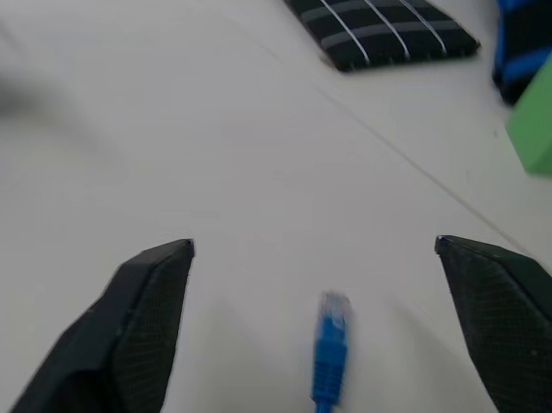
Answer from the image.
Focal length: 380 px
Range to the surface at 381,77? Close to 27.8 cm.
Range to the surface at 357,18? Close to 31.4 cm.
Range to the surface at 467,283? Close to 8.7 cm.
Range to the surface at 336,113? Close to 24.5 cm.
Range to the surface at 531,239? Close to 19.3 cm.
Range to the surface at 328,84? Close to 26.5 cm.
